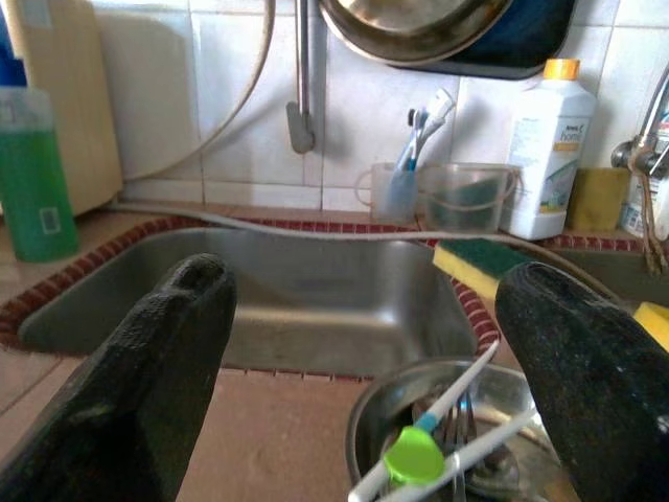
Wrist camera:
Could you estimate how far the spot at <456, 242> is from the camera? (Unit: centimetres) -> 45.6
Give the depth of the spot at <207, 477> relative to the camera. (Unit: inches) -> 8.1
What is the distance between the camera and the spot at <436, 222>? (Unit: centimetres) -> 54.0
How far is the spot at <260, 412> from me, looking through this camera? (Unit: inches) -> 9.8
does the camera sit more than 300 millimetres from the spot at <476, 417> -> nope
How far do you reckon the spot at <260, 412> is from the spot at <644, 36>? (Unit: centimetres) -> 64.9
